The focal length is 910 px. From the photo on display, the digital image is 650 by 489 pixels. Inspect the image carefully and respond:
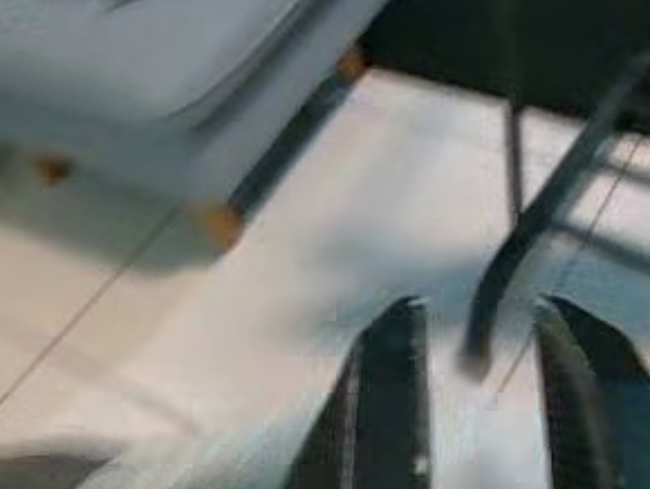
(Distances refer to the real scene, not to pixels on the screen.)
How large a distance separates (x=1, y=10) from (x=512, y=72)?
2.052 ft

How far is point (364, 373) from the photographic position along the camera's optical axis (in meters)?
0.089

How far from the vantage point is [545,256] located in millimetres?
1129

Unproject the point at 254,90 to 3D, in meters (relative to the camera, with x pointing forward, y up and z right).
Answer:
(1.074, 0.180, -0.080)

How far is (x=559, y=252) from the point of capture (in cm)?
113.0

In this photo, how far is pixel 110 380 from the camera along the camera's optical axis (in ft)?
3.852

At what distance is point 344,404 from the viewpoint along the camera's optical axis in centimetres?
8.5

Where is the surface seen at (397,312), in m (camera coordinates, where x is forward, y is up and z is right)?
(0.100, -0.007, 0.008)

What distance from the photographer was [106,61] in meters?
0.978

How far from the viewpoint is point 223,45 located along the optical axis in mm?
977

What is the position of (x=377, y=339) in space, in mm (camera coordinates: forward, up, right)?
(95, -10, 6)

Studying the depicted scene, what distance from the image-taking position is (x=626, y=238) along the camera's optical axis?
111.6 centimetres

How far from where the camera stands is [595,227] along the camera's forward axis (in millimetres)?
1133
